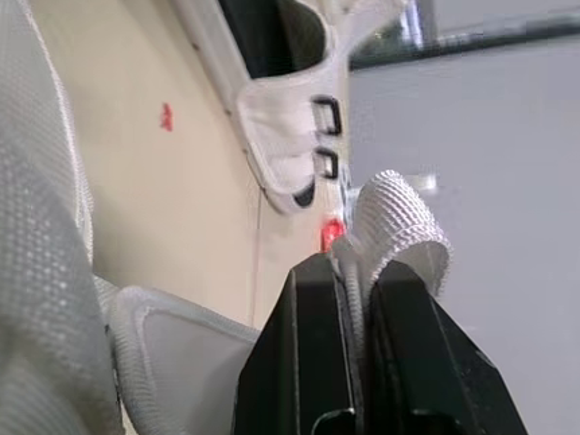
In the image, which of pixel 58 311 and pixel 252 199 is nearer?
pixel 58 311

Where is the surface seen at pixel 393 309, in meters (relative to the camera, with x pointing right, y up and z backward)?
(0.014, -0.013, -0.071)

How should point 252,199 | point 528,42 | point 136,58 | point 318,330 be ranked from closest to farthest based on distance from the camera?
point 318,330 < point 136,58 < point 252,199 < point 528,42

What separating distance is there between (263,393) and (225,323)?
36mm

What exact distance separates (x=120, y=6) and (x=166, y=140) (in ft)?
0.201

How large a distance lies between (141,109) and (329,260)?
178 millimetres

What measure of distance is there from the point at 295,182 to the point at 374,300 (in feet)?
1.066

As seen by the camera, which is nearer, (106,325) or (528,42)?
(106,325)

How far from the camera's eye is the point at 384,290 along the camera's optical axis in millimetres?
74

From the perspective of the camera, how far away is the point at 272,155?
1.188 feet

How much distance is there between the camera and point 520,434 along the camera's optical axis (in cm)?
6.0

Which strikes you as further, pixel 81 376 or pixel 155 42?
pixel 155 42

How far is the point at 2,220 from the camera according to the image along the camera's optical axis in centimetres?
7.0

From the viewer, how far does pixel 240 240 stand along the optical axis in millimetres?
341

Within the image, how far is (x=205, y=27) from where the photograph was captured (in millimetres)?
279

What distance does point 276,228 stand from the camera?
1.347 feet

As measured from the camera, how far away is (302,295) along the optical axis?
0.076 metres

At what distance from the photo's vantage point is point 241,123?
33.1 centimetres

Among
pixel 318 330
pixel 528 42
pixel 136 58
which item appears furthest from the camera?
pixel 528 42

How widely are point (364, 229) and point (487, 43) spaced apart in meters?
1.119

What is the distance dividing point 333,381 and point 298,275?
23 mm

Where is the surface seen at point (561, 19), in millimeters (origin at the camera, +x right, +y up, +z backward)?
(521, 379, -1022)

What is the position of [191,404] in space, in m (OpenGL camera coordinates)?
(-0.016, -0.030, -0.082)
